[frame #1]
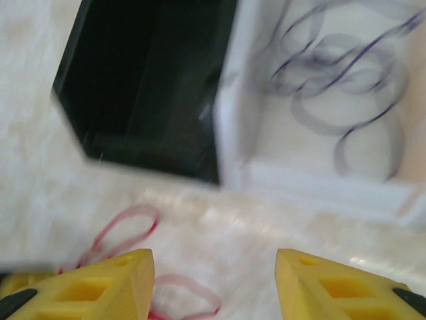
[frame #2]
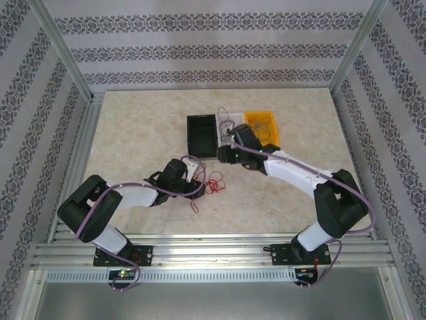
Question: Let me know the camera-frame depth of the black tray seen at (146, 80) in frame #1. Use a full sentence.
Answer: In camera coordinates, the black tray seen at (146, 80) in frame #1 has a depth of 25.1 centimetres.

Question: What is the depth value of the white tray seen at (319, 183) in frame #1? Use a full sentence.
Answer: The depth of the white tray seen at (319, 183) in frame #1 is 14.9 centimetres.

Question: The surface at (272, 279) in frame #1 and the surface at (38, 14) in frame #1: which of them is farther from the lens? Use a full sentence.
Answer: Comparing the surface at (38, 14) in frame #1 and the surface at (272, 279) in frame #1, the more distant object is the surface at (38, 14) in frame #1.

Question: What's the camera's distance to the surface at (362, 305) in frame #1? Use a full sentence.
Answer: The surface at (362, 305) in frame #1 appears at a camera distance of 5.8 centimetres.

